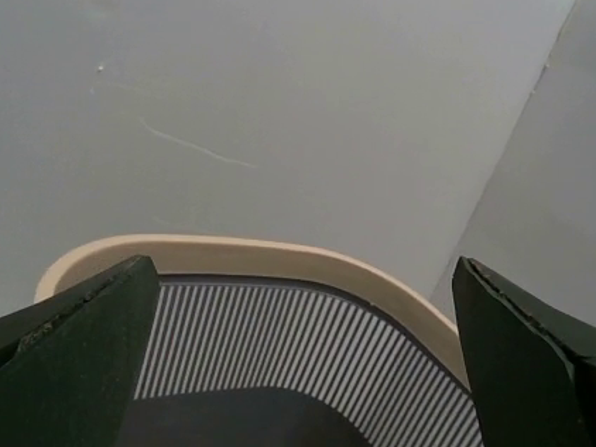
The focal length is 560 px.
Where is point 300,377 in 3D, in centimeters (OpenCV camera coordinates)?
(0.2, 11.6, 42.0)

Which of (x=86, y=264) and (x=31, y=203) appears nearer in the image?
(x=86, y=264)

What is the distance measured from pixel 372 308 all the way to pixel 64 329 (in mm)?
311

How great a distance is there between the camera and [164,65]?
0.47 m

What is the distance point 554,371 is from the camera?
0.281 feet

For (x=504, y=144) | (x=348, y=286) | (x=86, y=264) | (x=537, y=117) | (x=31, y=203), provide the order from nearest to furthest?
1. (x=86, y=264)
2. (x=348, y=286)
3. (x=31, y=203)
4. (x=537, y=117)
5. (x=504, y=144)

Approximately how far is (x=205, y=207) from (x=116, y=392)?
1.372ft

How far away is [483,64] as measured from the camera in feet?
1.82

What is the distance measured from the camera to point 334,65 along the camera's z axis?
0.51m

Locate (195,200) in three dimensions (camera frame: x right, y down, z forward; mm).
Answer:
(-97, -22, 534)

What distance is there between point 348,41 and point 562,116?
0.23 meters

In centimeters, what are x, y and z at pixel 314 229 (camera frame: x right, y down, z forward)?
(1.8, 0.6, 58.6)

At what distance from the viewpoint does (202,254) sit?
0.35m

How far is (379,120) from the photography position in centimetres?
55.1

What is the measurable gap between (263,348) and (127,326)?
27.8 centimetres

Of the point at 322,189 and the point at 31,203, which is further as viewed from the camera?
the point at 322,189

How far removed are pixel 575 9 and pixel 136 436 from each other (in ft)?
1.84

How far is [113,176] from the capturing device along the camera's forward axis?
0.50m

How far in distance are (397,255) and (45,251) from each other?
14.34 inches

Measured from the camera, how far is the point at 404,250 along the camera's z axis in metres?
0.63

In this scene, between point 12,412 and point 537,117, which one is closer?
point 12,412

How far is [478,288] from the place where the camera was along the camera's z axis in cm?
12.9

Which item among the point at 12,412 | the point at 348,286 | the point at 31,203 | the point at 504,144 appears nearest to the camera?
the point at 12,412
